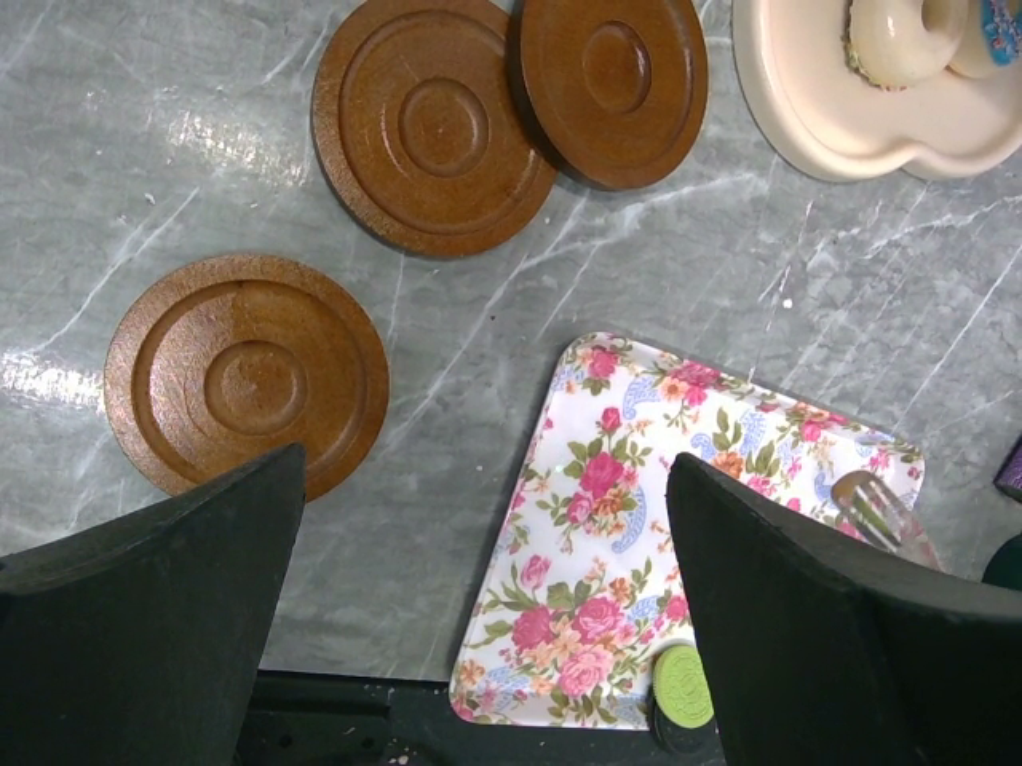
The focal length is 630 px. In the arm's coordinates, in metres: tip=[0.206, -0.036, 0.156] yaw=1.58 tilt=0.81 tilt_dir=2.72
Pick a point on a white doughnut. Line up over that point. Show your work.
White doughnut: at (903, 40)
Spot straight below the gripper: (370, 377)
Offset right in the picture ≈ 0.277 m
Offset up in the picture ≈ 0.170 m
Picture right, in the arm's axes = (cos(yaw), sin(yaw)) = (cos(1.58), sin(1.58)) = (-0.009, 1.000)
Picture up, in the arm's axes = (-sin(yaw), cos(yaw)) = (-1.000, -0.009)
Move = offset right × picture right + offset up × picture up = 0.277 × (-0.009, 1.000) + 0.170 × (-1.000, -0.009) = (-0.172, 0.275) m
New position = tip + move = (0.206, -0.036) + (-0.172, 0.275) = (0.034, 0.239) m
Distance to move = √((-0.172)² + 0.275²) = 0.324 m
Lined up before the move (within 0.02 m)? 0.324 ≥ 0.02, so no
